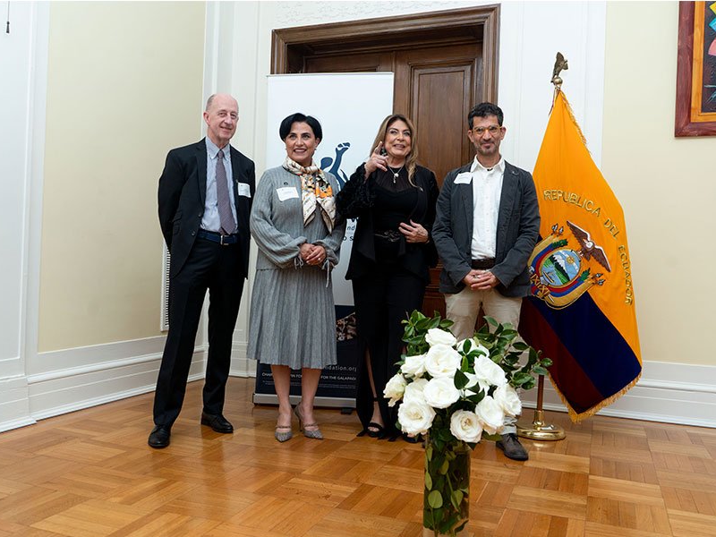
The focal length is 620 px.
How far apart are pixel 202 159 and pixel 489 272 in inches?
57.2

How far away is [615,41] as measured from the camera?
12.1 ft

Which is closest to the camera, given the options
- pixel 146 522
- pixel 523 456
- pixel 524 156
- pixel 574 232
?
pixel 146 522

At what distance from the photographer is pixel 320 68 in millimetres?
4682

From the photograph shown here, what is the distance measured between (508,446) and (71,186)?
2.61 metres

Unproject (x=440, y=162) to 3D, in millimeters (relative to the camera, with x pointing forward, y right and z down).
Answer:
(4234, 567, -726)

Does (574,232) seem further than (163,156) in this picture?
No

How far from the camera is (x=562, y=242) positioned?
126 inches

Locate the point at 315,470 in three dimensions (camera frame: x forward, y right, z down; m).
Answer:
(2.48, -0.17, 0.81)

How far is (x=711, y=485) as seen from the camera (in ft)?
8.04

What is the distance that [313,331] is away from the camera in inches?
117

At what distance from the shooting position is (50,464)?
8.12 feet

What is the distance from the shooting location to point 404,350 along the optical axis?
10.0ft

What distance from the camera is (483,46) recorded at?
401 cm

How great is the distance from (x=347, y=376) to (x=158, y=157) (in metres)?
1.84

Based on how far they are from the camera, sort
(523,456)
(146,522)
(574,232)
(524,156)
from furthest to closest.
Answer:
(524,156) → (574,232) → (523,456) → (146,522)

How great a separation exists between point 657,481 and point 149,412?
253 cm

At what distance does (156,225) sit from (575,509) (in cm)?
296

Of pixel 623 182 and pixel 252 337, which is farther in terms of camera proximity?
pixel 623 182

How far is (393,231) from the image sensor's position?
3001 mm

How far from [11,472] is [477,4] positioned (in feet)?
11.9

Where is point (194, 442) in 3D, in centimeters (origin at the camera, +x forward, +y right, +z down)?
(284, -75, 80)
